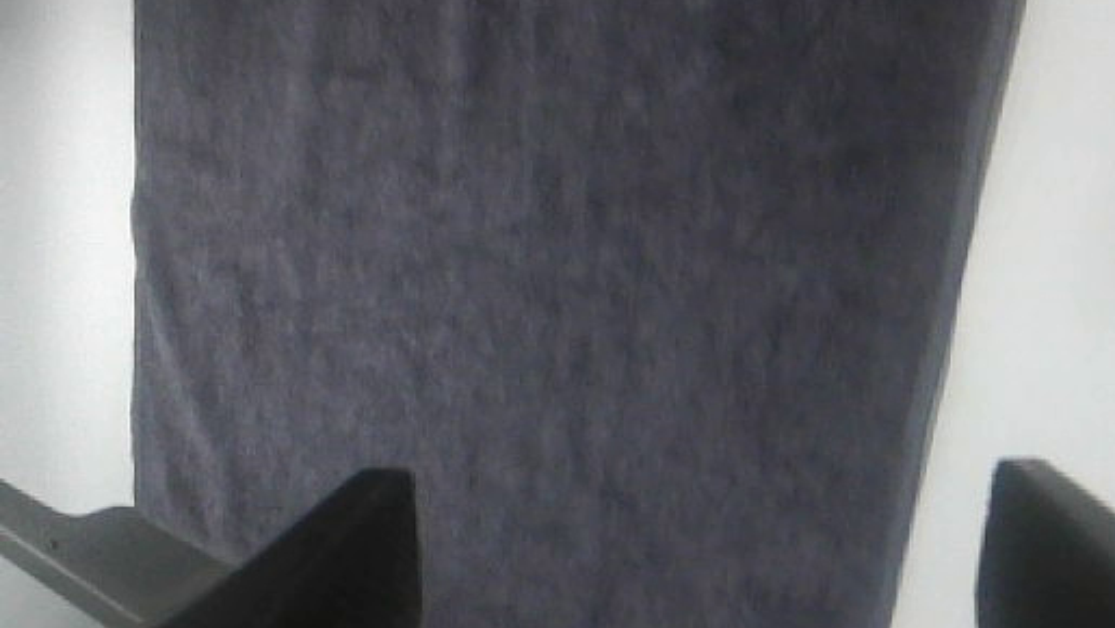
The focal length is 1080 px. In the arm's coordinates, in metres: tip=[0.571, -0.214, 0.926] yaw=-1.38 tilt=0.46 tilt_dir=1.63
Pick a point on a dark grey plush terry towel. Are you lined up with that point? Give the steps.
Dark grey plush terry towel: pixel (570, 102)
Spot straight below the gripper: (999, 188)
Error right in the image ≈ -0.132 m
Error up in the image ≈ 0.011 m
Image right, in the arm's axes = (cos(yaw), sin(yaw)) = (cos(-1.38), sin(-1.38)) = (0.190, -0.982)
Image up, in the arm's axes = (-sin(yaw), cos(yaw)) = (0.982, 0.190)
Move = error right · image right + error up · image up = -0.132 · (0.190, -0.982) + 0.011 · (0.982, 0.190) = (-0.014, 0.132) m
Goal = tip + move = (0.571, -0.214) + (-0.014, 0.132) = (0.557, -0.082) m
Distance to move = √((-0.014)² + 0.132²) = 0.133 m
Lined up (within 0.02 m)? 0.133 ≥ 0.02, so no
